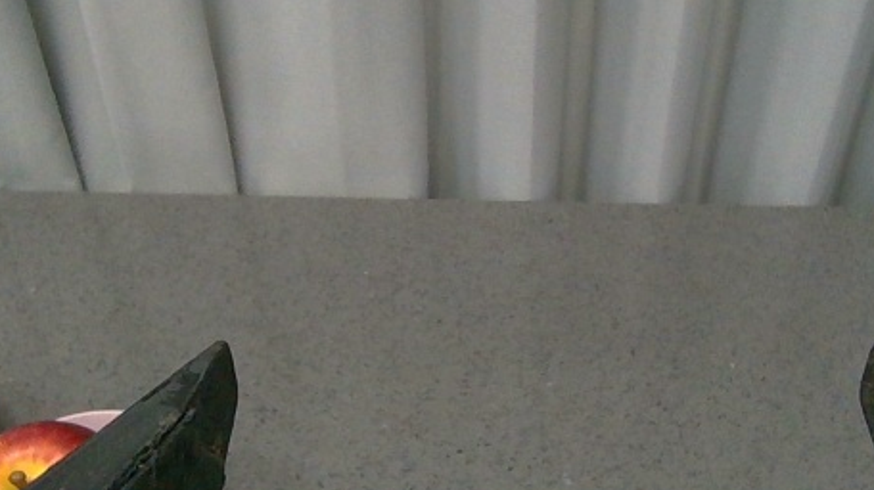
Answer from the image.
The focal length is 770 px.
Question: How far are you from the apple at (x=0, y=469)? Measure from the fingertips. (in centimeters) Reply in plain English.
Answer: Right now, the apple at (x=0, y=469) is 32.9 cm from the gripper tips.

